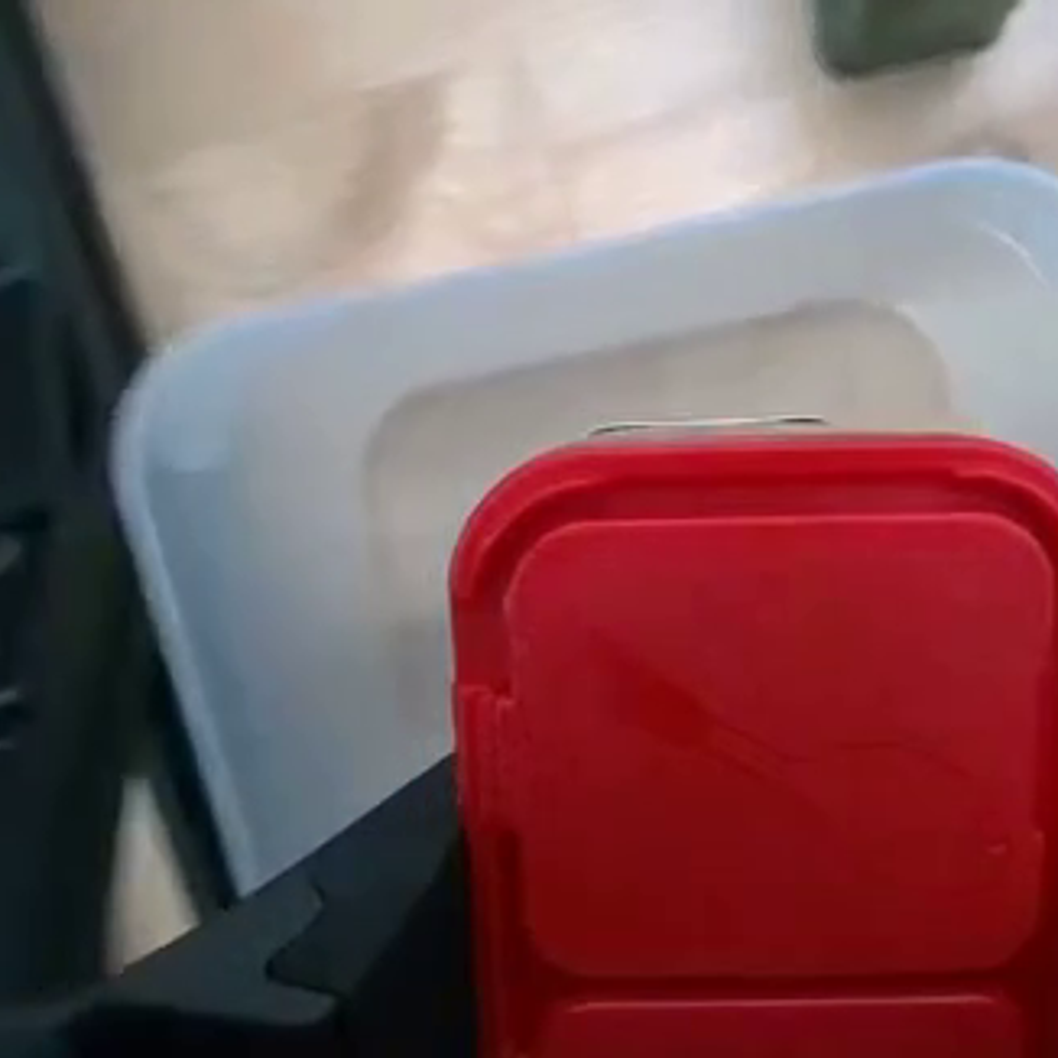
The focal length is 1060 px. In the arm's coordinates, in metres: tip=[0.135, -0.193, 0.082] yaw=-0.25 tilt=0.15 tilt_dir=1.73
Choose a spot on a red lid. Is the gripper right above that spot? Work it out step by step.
Red lid: at (543, 848)
Where the gripper would land: (744, 777)
Gap right in the image ≈ -0.016 m
Gap up in the image ≈ 0.007 m, ignoring height (the point only appears below the landing spot because of the viewpoint)
Image right, in the arm's axes = (cos(yaw), sin(yaw)) = (cos(-0.25), sin(-0.25)) = (0.969, -0.247)
Image up, in the arm's axes = (-sin(yaw), cos(yaw)) = (0.247, 0.969)
Move = gap right × image right + gap up × image up = -0.016 × (0.969, -0.247) + 0.007 × (0.247, 0.969) = (-0.014, 0.011) m
New position = tip + move = (0.135, -0.193) + (-0.014, 0.011) = (0.121, -0.182) m
Distance to move = √((-0.014)² + 0.011²) = 0.018 m
Lined up (within 0.02 m)? 0.018 < 0.02, so yes
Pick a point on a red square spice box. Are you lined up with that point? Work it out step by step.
Red square spice box: at (777, 748)
Where the gripper would land: (744, 777)
Gap right in the image ≈ 0.001 m
Gap up in the image ≈ 0.015 m
Image right, in the arm's axes = (cos(yaw), sin(yaw)) = (cos(-0.25), sin(-0.25)) = (0.969, -0.247)
Image up, in the arm's axes = (-sin(yaw), cos(yaw)) = (0.247, 0.969)
Move = gap right × image right + gap up × image up = 0.001 × (0.969, -0.247) + 0.015 × (0.247, 0.969) = (0.005, 0.014) m
New position = tip + move = (0.135, -0.193) + (0.005, 0.014) = (0.140, -0.179) m
Distance to move = √(0.005² + 0.014²) = 0.015 m
Lined up (within 0.02 m)? 0.015 < 0.02, so yes
